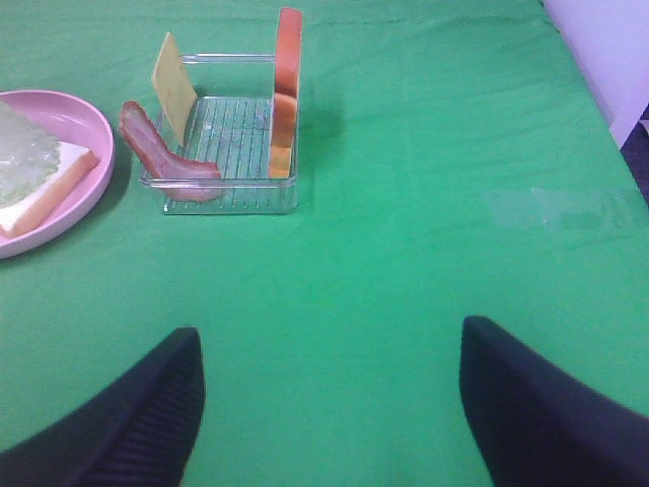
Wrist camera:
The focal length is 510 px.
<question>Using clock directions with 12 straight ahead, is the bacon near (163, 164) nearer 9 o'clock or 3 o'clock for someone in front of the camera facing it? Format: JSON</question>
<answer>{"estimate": "3 o'clock"}</answer>
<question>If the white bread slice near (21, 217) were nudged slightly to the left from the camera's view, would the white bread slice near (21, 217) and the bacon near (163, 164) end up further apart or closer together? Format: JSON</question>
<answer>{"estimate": "further apart"}</answer>
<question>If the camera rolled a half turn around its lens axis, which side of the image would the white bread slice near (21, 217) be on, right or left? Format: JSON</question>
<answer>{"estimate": "right"}</answer>
